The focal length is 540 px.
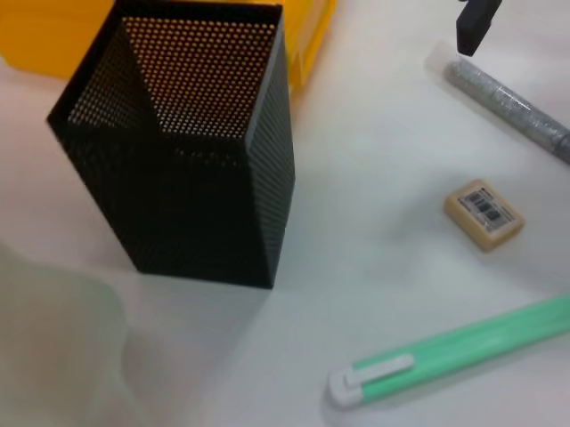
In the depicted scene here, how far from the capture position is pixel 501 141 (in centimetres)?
31.0

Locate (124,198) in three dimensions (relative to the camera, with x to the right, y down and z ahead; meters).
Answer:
(-0.063, -0.007, 0.223)

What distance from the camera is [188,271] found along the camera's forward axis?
270 mm

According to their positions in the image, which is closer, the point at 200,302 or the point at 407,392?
the point at 407,392

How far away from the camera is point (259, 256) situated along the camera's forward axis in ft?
0.802

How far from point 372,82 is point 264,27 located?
13.6 centimetres

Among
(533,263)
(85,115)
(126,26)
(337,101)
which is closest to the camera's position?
(85,115)

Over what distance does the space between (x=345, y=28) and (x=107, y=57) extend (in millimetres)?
203

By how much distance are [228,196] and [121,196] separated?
0.151ft

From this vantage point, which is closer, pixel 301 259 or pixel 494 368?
pixel 494 368

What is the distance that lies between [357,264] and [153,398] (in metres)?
0.115

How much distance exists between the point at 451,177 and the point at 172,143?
173 mm

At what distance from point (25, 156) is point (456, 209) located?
0.254 m

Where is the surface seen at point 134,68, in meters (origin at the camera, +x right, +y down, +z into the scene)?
(-0.065, -0.067, 0.247)

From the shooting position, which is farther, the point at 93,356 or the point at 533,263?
the point at 533,263

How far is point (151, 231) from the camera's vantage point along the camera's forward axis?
0.793 feet

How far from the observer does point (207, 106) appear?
26.6 centimetres

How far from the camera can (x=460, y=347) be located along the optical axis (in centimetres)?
23.5

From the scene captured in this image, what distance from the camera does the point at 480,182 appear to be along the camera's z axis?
281 millimetres

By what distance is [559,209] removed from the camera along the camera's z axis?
0.282m

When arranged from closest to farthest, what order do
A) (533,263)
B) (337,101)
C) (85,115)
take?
1. (85,115)
2. (533,263)
3. (337,101)

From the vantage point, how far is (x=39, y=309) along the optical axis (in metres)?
0.234

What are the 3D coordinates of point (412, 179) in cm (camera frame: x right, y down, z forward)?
(7.4, -2.0, 30.1)
